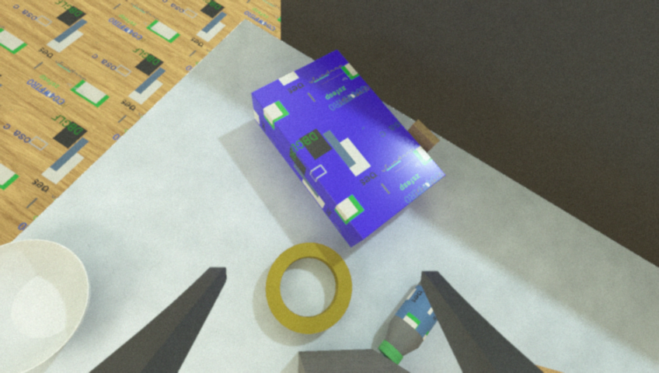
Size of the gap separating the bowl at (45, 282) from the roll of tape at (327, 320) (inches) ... 7
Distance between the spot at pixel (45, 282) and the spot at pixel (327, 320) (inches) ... 14
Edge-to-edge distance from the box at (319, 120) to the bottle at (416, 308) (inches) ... 4
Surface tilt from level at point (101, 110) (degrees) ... 0
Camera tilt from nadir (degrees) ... 21
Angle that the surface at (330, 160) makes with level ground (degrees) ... 0
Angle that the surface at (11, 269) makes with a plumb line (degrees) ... 33
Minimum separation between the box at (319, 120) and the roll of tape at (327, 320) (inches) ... 1
